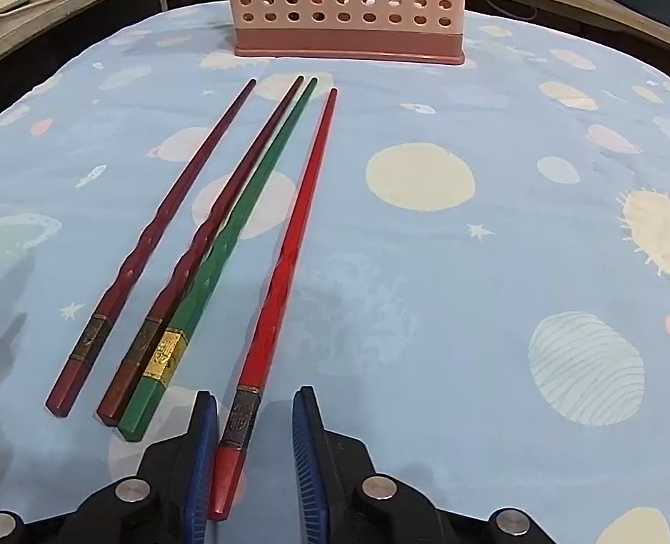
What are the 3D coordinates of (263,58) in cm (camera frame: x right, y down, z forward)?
(-5.0, -16.9, 31.7)

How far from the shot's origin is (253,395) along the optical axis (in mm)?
128

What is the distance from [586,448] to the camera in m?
0.117

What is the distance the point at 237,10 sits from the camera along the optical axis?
0.305 metres

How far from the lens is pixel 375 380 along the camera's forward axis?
0.135 m

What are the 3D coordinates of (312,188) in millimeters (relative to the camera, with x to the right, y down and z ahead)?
(-10, -38, 199)

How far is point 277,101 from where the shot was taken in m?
0.260

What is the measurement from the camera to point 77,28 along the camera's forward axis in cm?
50.7

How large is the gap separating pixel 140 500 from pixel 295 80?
27.2cm

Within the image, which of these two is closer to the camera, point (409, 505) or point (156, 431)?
point (409, 505)

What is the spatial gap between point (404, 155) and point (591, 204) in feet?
0.331

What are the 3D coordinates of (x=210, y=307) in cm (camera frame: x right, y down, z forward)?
(-4.4, 1.3, 15.4)

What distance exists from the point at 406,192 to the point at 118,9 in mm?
631

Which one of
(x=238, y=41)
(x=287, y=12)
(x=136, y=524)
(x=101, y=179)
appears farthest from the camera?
(x=238, y=41)

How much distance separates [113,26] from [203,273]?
0.644m

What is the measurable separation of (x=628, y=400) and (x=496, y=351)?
0.056 metres

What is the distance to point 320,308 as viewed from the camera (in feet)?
0.506

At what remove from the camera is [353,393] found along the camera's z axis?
0.434 ft

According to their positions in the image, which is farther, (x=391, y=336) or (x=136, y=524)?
(x=391, y=336)

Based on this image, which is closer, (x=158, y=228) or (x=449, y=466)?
(x=449, y=466)

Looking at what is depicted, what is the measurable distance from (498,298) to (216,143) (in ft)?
0.533

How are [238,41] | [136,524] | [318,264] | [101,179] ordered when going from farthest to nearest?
[238,41]
[101,179]
[318,264]
[136,524]

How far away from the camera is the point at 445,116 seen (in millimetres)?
247
